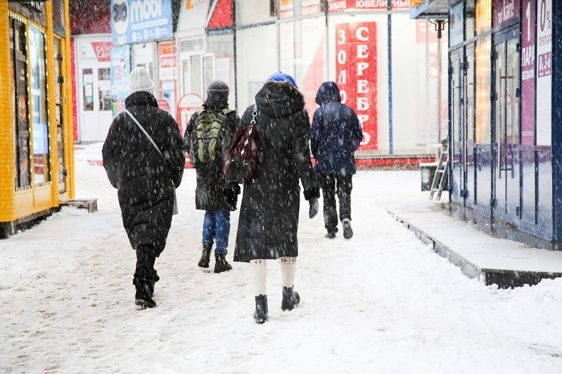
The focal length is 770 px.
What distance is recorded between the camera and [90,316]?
605 centimetres

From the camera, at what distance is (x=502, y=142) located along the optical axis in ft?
30.4

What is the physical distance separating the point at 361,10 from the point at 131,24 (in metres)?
10.0

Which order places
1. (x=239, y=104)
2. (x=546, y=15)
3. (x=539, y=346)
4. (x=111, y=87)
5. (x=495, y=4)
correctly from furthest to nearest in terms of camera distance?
1. (x=111, y=87)
2. (x=239, y=104)
3. (x=495, y=4)
4. (x=546, y=15)
5. (x=539, y=346)

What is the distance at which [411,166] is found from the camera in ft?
68.6

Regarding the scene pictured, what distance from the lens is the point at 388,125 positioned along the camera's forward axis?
822 inches

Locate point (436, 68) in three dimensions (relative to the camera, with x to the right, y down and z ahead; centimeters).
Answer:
(412, -314, 2045)

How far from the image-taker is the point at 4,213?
10258 mm

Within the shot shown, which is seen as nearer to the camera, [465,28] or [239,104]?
[465,28]

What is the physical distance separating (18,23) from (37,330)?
21.9ft

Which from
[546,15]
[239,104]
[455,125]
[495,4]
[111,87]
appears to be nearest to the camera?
[546,15]

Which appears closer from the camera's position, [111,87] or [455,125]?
[455,125]

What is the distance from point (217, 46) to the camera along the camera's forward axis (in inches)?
915

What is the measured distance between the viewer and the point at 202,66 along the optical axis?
78.2 ft

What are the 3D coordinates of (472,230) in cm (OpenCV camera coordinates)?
(236, 54, 952)

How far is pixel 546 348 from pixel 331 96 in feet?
17.7

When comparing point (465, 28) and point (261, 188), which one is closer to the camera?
point (261, 188)

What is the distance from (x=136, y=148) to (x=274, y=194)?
4.32 ft

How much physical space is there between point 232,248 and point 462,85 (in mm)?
4398

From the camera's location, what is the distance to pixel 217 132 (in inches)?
302

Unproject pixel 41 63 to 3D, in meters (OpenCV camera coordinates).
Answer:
(-3.80, -1.96, 12.27)

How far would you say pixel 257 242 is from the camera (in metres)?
5.71

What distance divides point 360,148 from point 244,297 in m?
14.9
